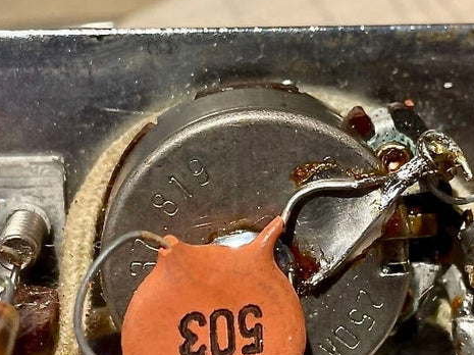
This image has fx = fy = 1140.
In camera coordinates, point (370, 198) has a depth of 3.4 inches.
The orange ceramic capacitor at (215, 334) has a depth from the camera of 3.3 inches.
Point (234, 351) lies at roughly 3.3 inches from the camera.
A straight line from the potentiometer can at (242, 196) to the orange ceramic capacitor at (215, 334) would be 0.4 inches long.
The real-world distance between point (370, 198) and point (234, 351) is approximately 0.6 inches.
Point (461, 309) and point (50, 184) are 1.5 inches apart.
